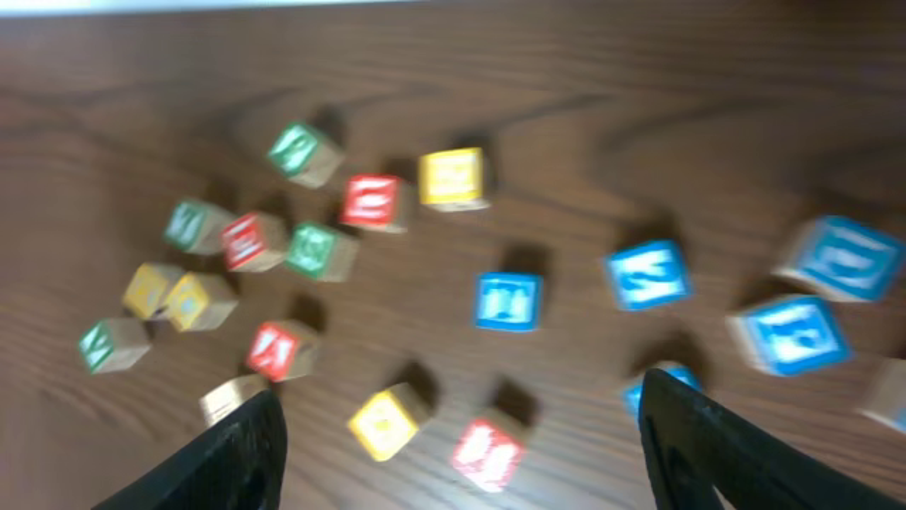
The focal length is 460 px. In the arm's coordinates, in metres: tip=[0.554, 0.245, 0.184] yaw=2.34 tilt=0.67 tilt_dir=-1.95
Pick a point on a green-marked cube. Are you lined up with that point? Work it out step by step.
Green-marked cube: pixel (322, 248)
Going straight down, the gripper lands at: (546, 363)
Gap right in the image ≈ -0.134 m
Gap up in the image ≈ 0.070 m
Image right, in the arm's axes = (cos(yaw), sin(yaw)) = (cos(2.34), sin(2.34)) = (-0.696, 0.718)
Image up, in the arm's axes = (-sin(yaw), cos(yaw)) = (-0.718, -0.696)
Move = gap right × image right + gap up × image up = -0.134 × (-0.696, 0.718) + 0.070 × (-0.718, -0.696) = (0.043, -0.145) m
New position = tip + move = (0.554, 0.245) + (0.043, -0.145) = (0.597, 0.100) m
Length of the move = √(0.043² + (-0.145)²) = 0.151 m
Lined up (within 0.02 m)? 0.151 ≥ 0.02, so no
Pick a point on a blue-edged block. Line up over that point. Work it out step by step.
Blue-edged block: pixel (646, 268)
Going straight down, the gripper lands at: (546, 363)
Gap right in the image ≈ 0.054 m
Gap up in the image ≈ 0.050 m
Image right, in the arm's axes = (cos(yaw), sin(yaw)) = (cos(2.34), sin(2.34)) = (-0.696, 0.718)
Image up, in the arm's axes = (-sin(yaw), cos(yaw)) = (-0.718, -0.696)
Move = gap right × image right + gap up × image up = 0.054 × (-0.696, 0.718) + 0.050 × (-0.718, -0.696) = (-0.073, 0.004) m
New position = tip + move = (0.554, 0.245) + (-0.073, 0.004) = (0.481, 0.249) m
Length of the move = √((-0.073)² + 0.004²) = 0.073 m
Lined up before the move (within 0.02 m)? 0.073 ≥ 0.02, so no
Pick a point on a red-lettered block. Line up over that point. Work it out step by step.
Red-lettered block: pixel (378, 193)
Going straight down, the gripper lands at: (546, 363)
Gap right in the image ≈ -0.094 m
Gap up in the image ≈ 0.102 m
Image right, in the arm's axes = (cos(yaw), sin(yaw)) = (cos(2.34), sin(2.34)) = (-0.696, 0.718)
Image up, in the arm's axes = (-sin(yaw), cos(yaw)) = (-0.718, -0.696)
Move = gap right × image right + gap up × image up = -0.094 × (-0.696, 0.718) + 0.102 × (-0.718, -0.696) = (-0.008, -0.138) m
New position = tip + move = (0.554, 0.245) + (-0.008, -0.138) = (0.546, 0.107) m
Length of the move = √((-0.008)² + (-0.138)²) = 0.138 m
Lined up before the move (within 0.02 m)? 0.138 ≥ 0.02, so no
